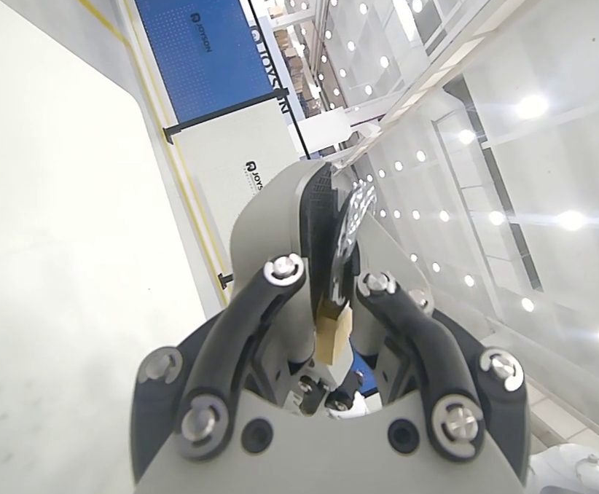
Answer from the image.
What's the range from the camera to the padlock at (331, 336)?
approximately 12.5 cm
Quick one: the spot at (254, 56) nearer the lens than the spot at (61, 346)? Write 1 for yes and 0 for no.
0
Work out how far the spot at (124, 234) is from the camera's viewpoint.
approximately 46.7 cm
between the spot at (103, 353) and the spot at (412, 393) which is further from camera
the spot at (103, 353)
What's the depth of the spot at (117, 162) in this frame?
approximately 50.1 cm
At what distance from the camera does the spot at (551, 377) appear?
approximately 517.7 cm
